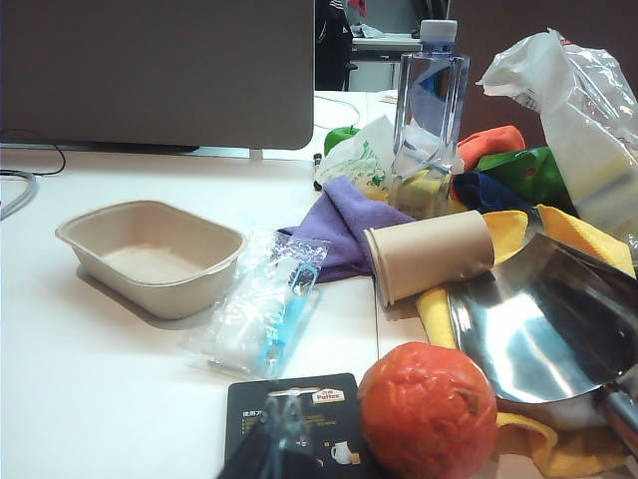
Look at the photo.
Question: please estimate depth for the purple cloth
Answer in inches. Roughly is fine. Leave out the unit.
Answer: 18

Question: Check whether the camera can see a paper cup.
Answer: Yes

Question: How far into the scene is the beige tray, counting from the camera, in inches? Roughly is fine. Leave out the unit.
Answer: 19

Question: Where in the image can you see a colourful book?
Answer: Not in this picture

